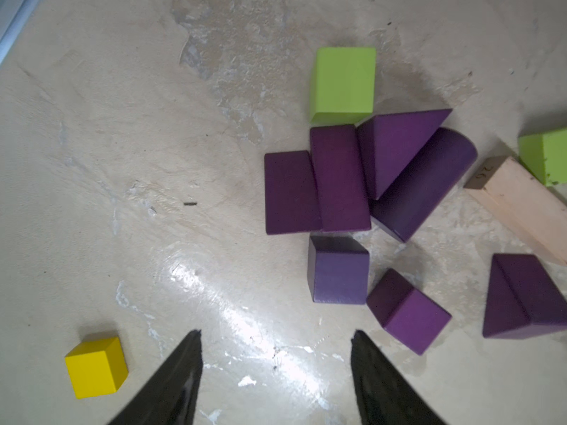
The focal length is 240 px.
<question>What depth would a depth sensor at the camera report for the bare wooden bar at (530,210)? Report lengths in inches.</question>
<answer>5.8</answer>
<question>Let me know the depth of the spot at (93,280). Report lengths in inches.</question>
<answer>6.5</answer>
<question>the spot at (250,390) or the spot at (320,252) nearer to camera</question>
<answer>spot at (320,252)</answer>
<question>In the actual world, the bare wooden bar at (530,210) is how far from the spot at (296,410)? Report lengths in inches.</question>
<answer>7.9</answer>
<question>How far does the camera sit from the spot at (424,256)? Report lengths in inches.</question>
<answer>6.5</answer>
<question>the depth at the spot at (296,410)? Report lengths in inches.</question>
<answer>7.2</answer>
<question>camera to the spot at (542,21) distance pls
Report lengths in inches.</question>
<answer>5.7</answer>
